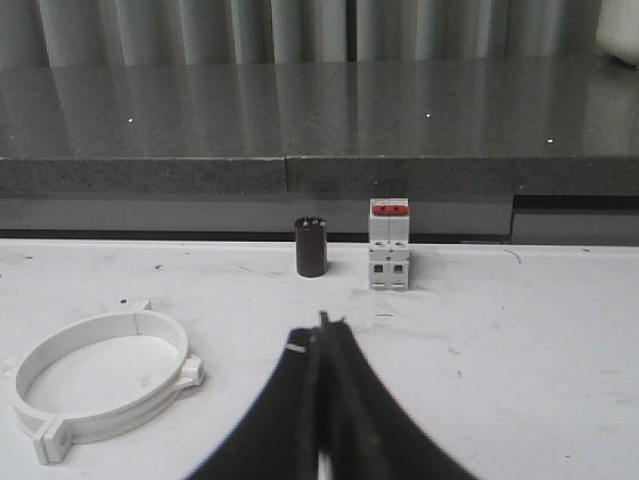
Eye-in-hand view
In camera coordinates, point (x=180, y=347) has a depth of 0.418 m.
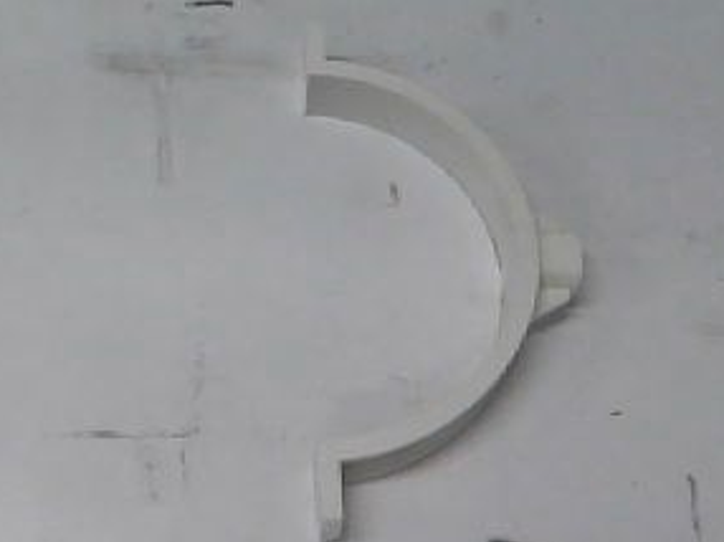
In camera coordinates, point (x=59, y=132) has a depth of 0.369 m.
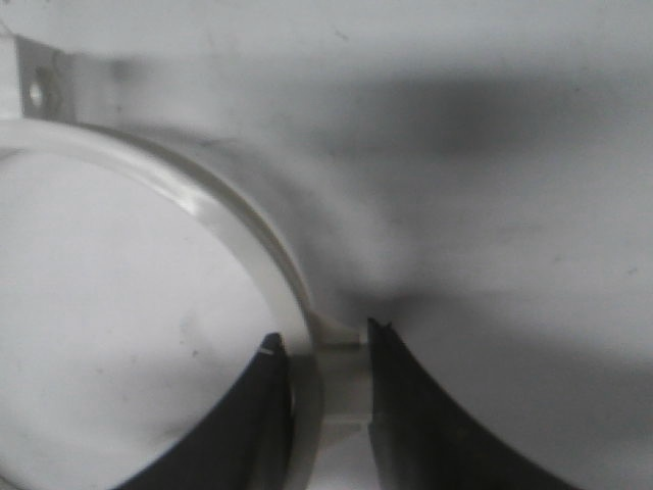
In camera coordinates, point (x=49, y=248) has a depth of 0.134 m.
